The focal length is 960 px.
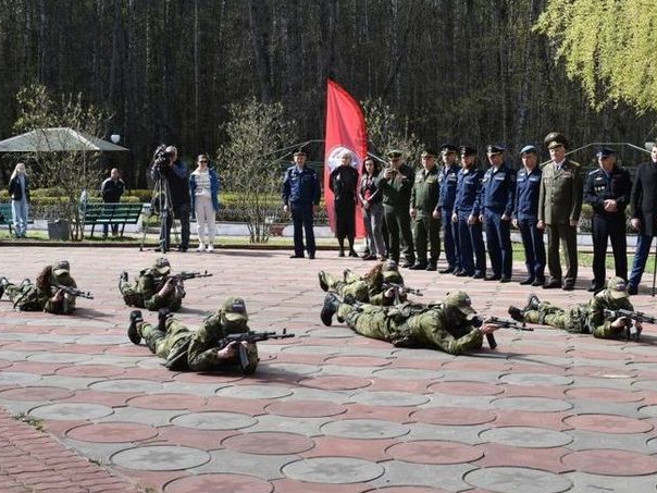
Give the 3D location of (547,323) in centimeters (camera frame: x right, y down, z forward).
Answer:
(192, 68, 838)

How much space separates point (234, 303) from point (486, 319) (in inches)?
74.3

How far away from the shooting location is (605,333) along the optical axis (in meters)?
7.75

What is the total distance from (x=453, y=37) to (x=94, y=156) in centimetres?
2599

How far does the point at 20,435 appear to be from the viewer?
4867 mm

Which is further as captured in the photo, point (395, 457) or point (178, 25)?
point (178, 25)

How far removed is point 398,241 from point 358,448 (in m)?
9.94

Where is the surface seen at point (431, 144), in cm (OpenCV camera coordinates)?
(512, -509, 4750)

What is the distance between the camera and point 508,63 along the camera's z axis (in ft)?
133

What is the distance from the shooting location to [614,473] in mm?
4283

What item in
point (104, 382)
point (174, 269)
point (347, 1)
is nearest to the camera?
point (104, 382)

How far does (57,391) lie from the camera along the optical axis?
5.90 meters

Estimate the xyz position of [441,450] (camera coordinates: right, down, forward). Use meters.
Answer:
(0.55, 0.99, 4.65)

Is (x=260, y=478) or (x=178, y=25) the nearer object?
(x=260, y=478)

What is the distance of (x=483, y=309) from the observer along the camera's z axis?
949 centimetres

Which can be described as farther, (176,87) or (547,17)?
(176,87)

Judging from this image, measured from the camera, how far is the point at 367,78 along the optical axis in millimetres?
49022

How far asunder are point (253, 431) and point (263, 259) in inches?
420

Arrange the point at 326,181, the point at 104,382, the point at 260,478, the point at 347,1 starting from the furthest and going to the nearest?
the point at 347,1
the point at 326,181
the point at 104,382
the point at 260,478

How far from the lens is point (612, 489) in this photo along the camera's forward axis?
4.07 meters

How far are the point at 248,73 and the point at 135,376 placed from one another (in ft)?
143

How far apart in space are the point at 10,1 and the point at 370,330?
46797 mm

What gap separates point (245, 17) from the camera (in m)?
50.1
